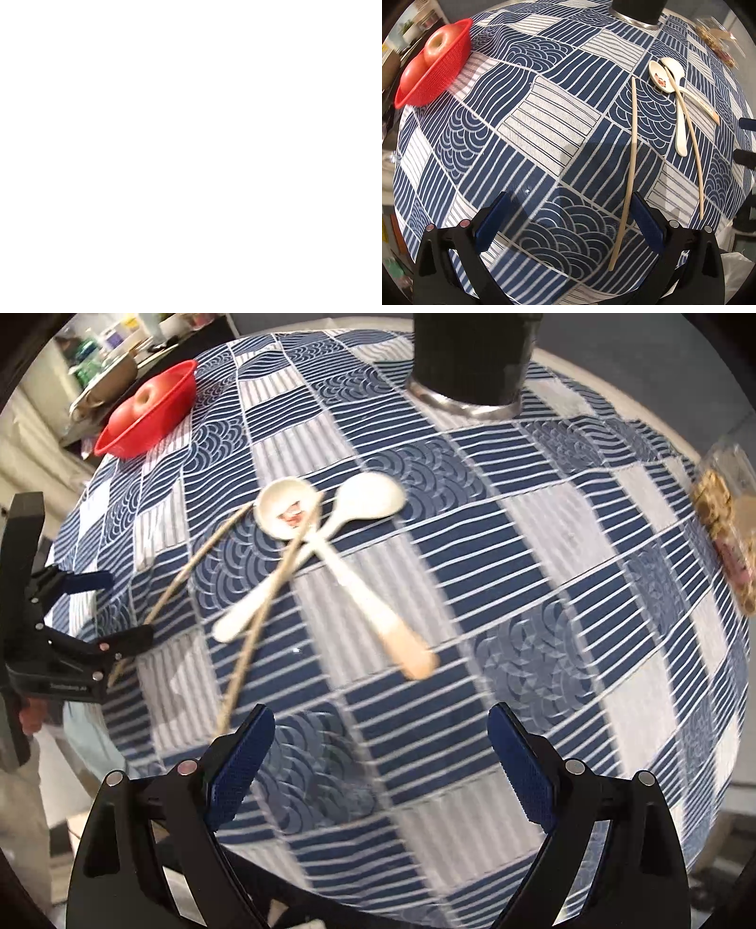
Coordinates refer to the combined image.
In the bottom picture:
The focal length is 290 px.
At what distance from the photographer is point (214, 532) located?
0.19m

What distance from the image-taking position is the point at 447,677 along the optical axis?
0.504ft

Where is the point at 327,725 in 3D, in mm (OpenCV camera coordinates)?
(-27, 53, 153)

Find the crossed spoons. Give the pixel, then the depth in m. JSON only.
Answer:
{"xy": [344, 570], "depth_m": 0.160}

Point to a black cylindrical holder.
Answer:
(472, 360)

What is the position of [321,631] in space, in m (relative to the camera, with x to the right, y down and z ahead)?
(-0.032, 0.002, 0.165)

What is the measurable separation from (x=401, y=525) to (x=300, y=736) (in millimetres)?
141

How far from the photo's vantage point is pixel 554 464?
17.9 centimetres

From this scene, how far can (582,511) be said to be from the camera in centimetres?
16.9

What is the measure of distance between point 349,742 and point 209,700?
3.70 inches

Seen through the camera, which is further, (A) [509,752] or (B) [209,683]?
(B) [209,683]

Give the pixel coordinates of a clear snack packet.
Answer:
[728,536]

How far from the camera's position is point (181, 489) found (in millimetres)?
204

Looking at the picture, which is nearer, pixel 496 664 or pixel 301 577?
pixel 496 664

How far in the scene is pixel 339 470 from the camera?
189mm

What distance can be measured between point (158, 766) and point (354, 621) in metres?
0.18

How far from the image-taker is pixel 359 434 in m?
0.20

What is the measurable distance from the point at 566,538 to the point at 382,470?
0.14m

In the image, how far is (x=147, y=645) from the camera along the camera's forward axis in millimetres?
171
